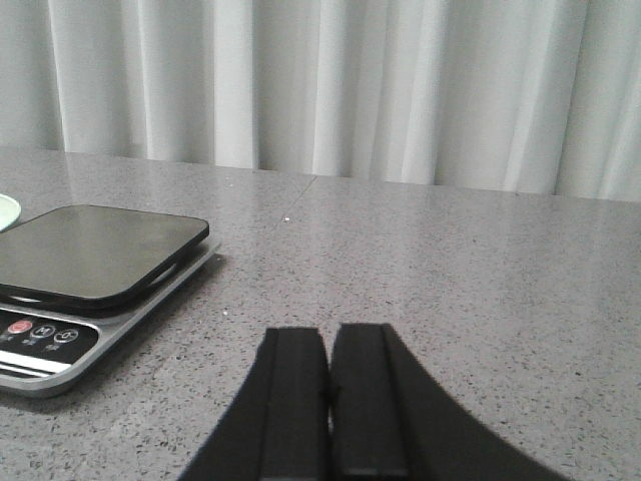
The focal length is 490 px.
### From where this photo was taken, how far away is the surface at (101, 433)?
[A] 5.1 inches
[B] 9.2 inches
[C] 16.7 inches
B

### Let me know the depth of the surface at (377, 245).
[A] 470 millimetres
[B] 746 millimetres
A

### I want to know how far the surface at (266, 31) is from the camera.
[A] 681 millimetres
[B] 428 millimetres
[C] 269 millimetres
A

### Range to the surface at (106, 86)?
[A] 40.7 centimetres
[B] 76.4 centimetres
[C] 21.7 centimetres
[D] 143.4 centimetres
B

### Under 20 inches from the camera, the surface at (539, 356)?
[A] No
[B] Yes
B

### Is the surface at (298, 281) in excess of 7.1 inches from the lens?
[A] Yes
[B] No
A

